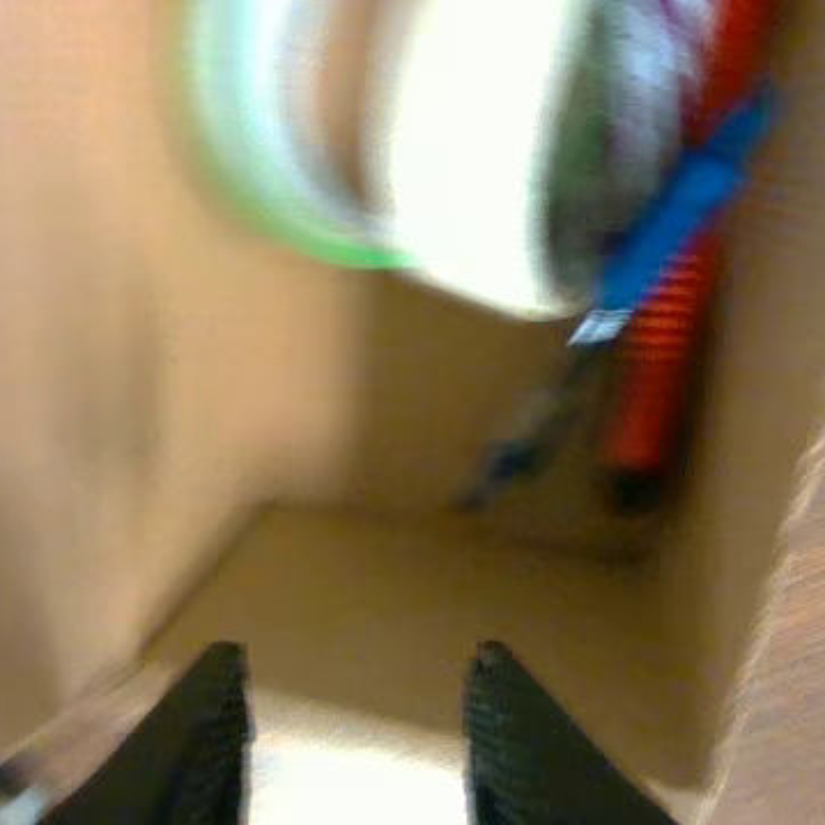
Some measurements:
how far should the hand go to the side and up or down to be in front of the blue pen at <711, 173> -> Translate 85 millimeters to the right and 45 millimeters up.
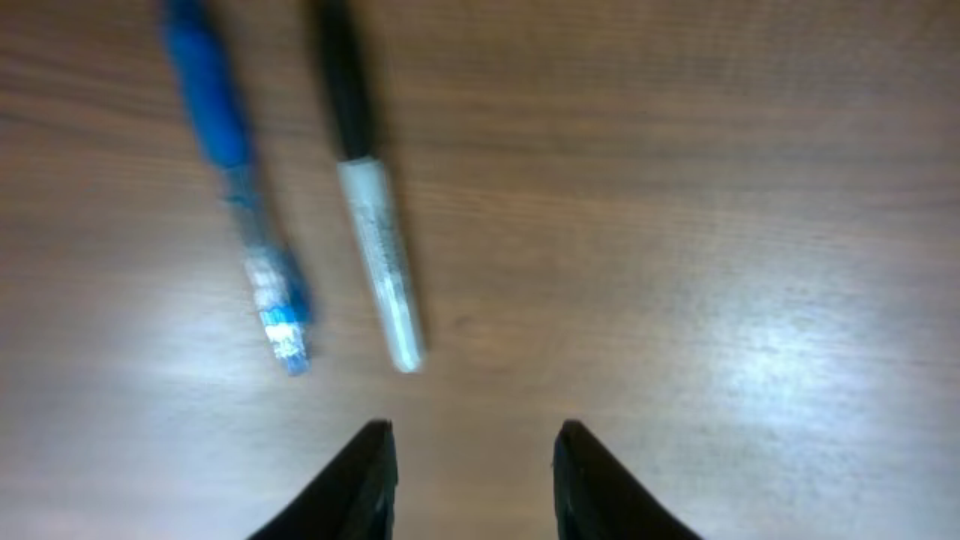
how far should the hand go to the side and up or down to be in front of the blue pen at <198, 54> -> Translate 84 millimeters to the left and 67 millimeters up.
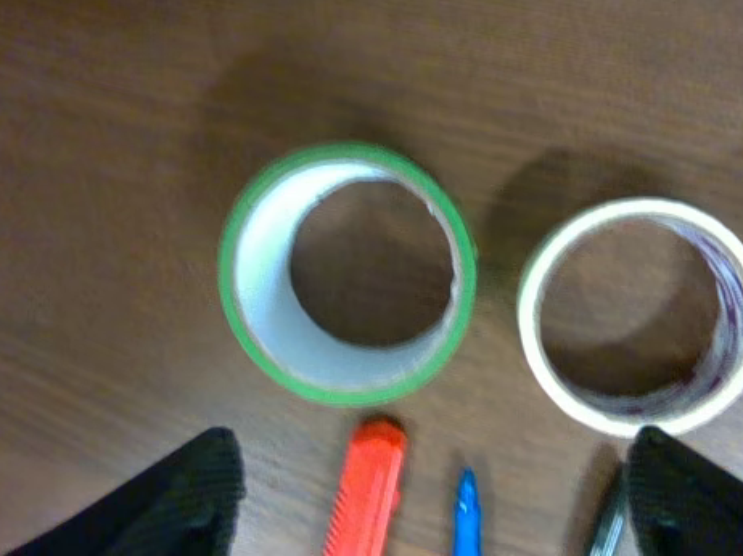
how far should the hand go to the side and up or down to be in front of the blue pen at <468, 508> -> Translate 13 millimeters to the right and 125 millimeters down.
